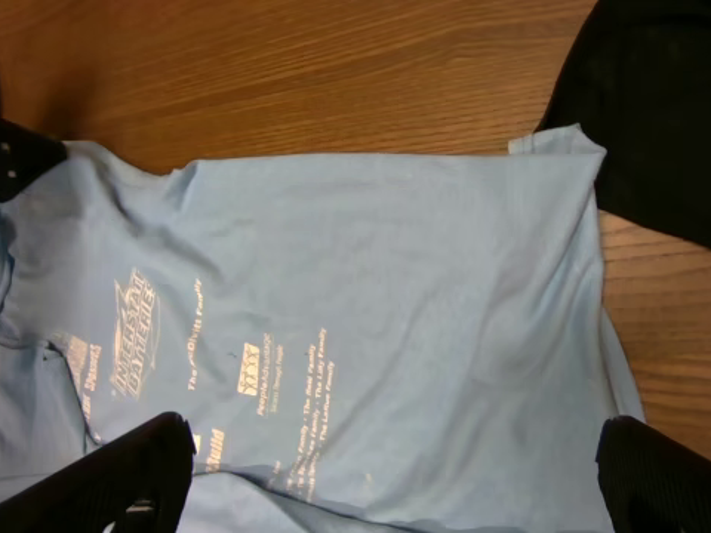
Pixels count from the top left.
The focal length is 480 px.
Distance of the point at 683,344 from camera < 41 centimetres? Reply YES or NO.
YES
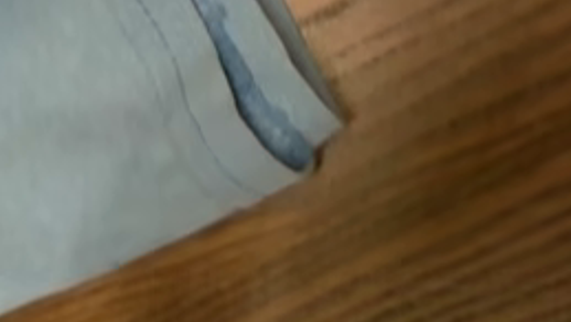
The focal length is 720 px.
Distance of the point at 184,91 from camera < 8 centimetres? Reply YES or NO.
NO
